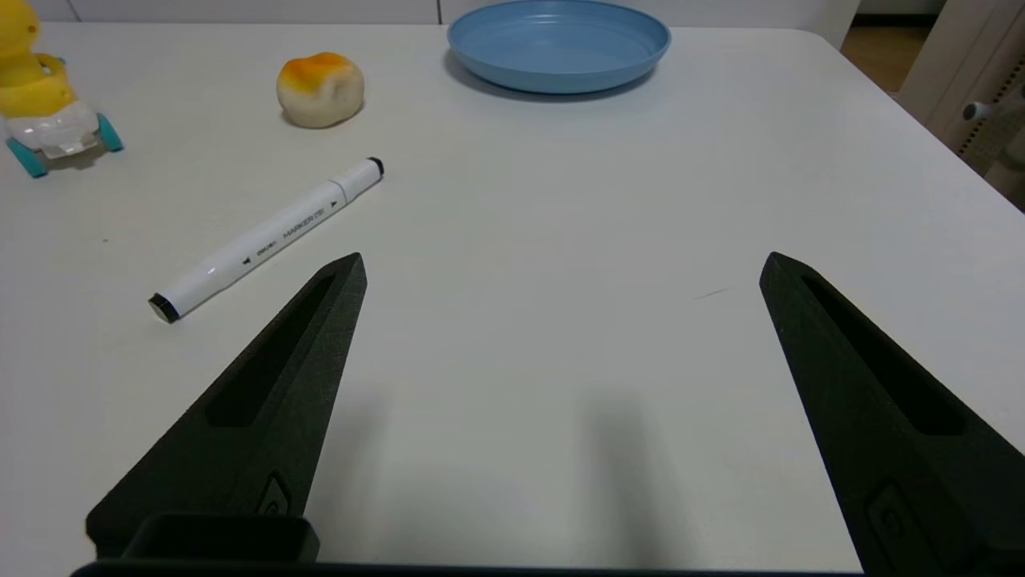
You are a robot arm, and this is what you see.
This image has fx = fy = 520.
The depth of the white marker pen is 26.0 cm.
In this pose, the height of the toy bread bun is 4.1 cm.
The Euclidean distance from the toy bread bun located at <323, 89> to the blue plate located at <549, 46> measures 23.6 cm.
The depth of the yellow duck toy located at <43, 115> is 32.5 cm.
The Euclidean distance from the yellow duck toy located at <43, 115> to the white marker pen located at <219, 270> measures 19.1 cm.
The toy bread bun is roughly 6.5 cm across.
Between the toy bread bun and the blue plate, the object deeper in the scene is the blue plate.
